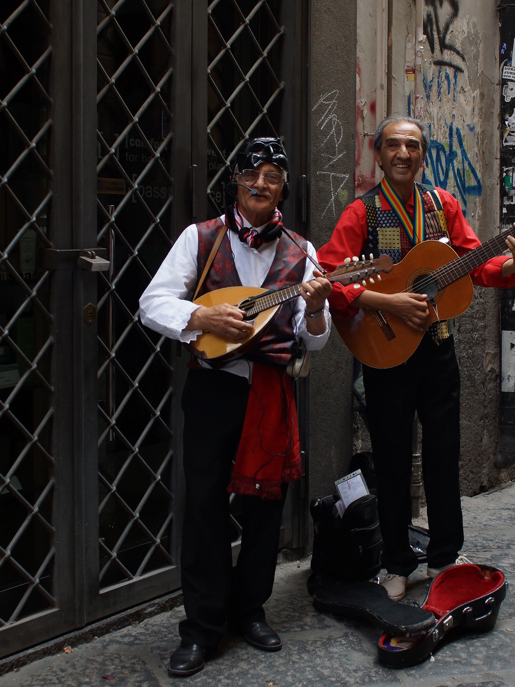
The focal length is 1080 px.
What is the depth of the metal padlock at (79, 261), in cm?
327.4
